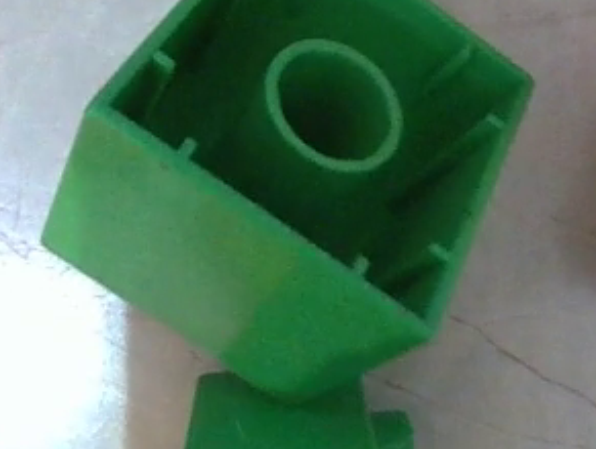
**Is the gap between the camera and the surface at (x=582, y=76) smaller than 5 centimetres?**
No

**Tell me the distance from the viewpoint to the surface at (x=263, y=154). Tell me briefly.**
The camera is separated from the surface at (x=263, y=154) by 7 centimetres.

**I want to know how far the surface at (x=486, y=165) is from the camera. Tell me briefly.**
Along the camera's viewing axis, the surface at (x=486, y=165) is 7 centimetres out.

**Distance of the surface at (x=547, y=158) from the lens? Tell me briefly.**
From the lens, the surface at (x=547, y=158) is about 9 centimetres away.

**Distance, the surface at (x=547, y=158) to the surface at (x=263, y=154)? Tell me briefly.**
The surface at (x=263, y=154) lies at a distance from the surface at (x=547, y=158) of about 4 centimetres.

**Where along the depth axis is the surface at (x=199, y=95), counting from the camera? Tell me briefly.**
The surface at (x=199, y=95) sits 8 centimetres from the camera.

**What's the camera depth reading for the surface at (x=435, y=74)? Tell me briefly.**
Measured from the camera, the surface at (x=435, y=74) is 8 centimetres away.

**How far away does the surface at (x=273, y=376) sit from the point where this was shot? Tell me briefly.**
The surface at (x=273, y=376) sits 8 centimetres from the camera.

